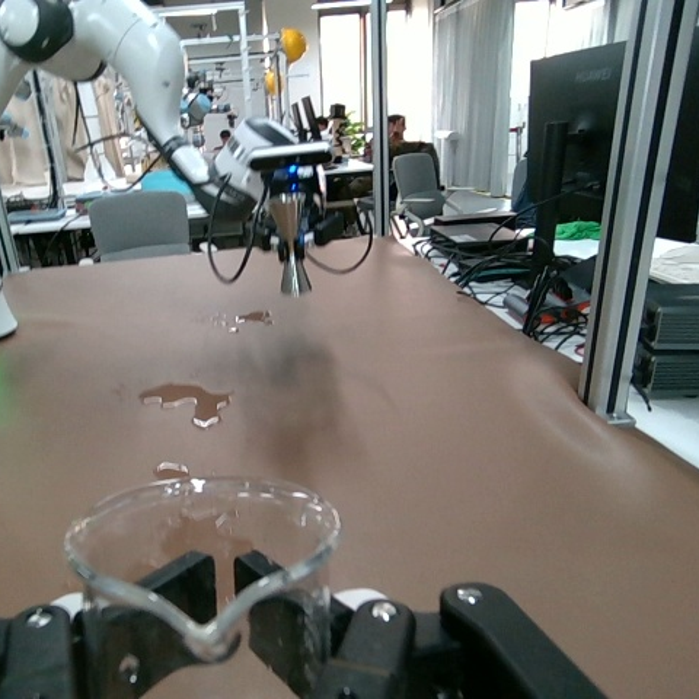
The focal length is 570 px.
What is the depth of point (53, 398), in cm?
85.1
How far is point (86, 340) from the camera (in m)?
1.078
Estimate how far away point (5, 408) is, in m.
0.832
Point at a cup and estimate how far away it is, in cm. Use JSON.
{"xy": [207, 597], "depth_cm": 13.2}
